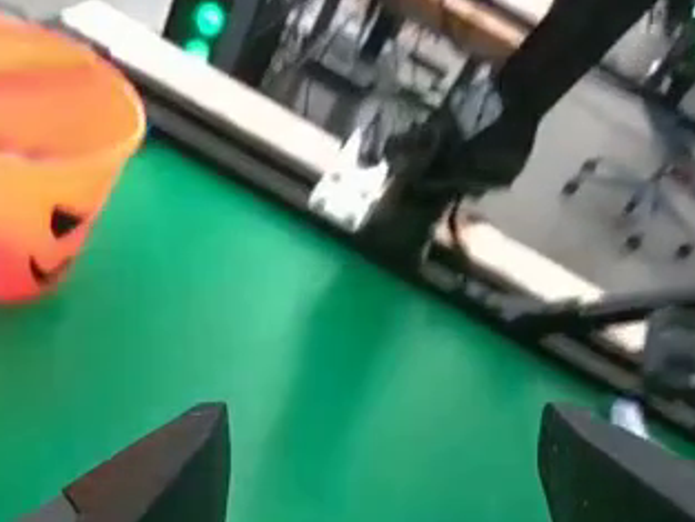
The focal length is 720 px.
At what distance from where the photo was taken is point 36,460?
14.29 inches

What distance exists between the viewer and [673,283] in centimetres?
302.9

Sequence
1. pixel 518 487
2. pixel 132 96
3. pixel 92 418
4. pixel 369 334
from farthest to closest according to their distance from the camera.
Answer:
pixel 369 334 → pixel 518 487 → pixel 132 96 → pixel 92 418

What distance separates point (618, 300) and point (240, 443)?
353 millimetres

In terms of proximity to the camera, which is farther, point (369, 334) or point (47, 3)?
point (47, 3)

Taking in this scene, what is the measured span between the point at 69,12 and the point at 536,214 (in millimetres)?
2468

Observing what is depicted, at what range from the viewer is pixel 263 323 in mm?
518

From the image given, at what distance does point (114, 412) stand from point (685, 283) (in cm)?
308.2

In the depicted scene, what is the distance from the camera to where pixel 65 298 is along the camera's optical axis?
0.46 metres

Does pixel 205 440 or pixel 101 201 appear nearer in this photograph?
pixel 205 440

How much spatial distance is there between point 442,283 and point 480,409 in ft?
0.42

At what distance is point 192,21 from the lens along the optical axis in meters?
2.13

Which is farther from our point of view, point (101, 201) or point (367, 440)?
point (367, 440)

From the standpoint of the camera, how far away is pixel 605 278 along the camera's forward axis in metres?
2.81

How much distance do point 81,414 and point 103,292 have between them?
0.10 m

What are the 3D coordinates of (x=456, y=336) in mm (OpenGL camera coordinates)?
(91, -64, -607)

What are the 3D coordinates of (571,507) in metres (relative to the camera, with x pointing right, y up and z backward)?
(0.030, -0.033, -0.094)

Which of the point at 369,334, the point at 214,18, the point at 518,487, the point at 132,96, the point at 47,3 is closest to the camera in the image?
the point at 132,96

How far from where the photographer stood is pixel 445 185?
1.932ft

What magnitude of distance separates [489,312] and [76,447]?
1.228 feet

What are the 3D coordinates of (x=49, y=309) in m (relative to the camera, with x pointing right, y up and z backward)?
(-0.186, -0.031, -0.443)

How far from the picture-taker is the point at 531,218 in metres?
2.93

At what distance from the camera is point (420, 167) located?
0.59 meters
